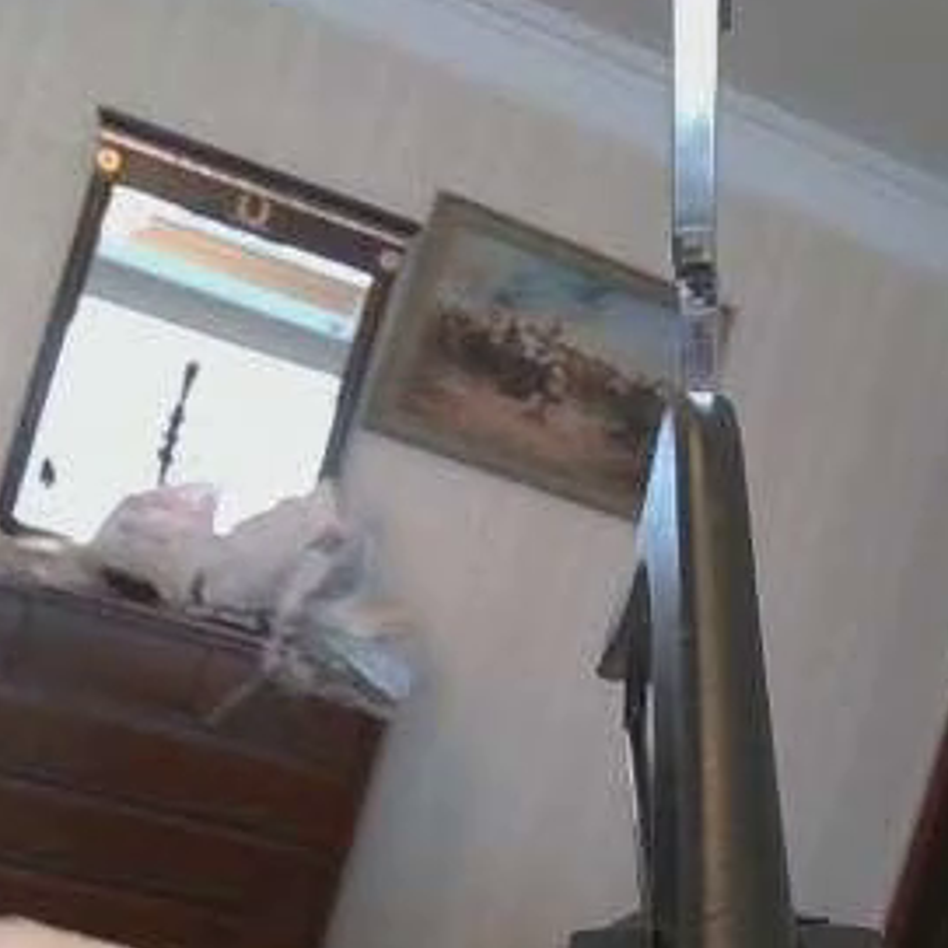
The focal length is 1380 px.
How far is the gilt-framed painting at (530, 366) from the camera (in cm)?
346.1
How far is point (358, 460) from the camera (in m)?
3.364
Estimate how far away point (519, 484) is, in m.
3.485
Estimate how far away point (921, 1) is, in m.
2.791
